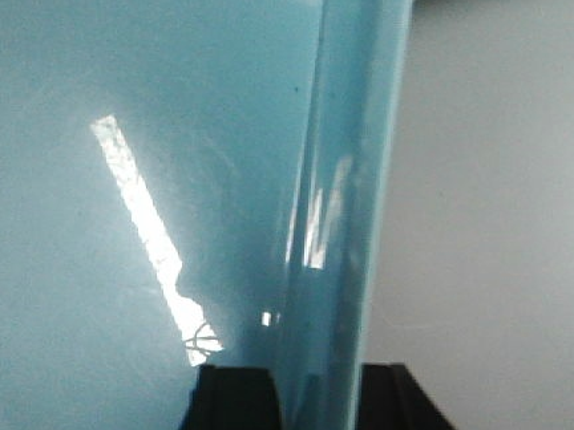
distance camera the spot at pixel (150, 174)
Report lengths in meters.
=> About 0.179 meters
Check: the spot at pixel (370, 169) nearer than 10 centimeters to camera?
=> Nope
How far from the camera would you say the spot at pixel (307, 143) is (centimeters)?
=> About 17.0 centimeters
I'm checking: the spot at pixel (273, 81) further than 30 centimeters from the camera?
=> Nope
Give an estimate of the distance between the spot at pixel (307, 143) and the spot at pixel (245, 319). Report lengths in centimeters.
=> About 5.0 centimeters
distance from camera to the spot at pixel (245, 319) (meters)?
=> About 0.178 meters
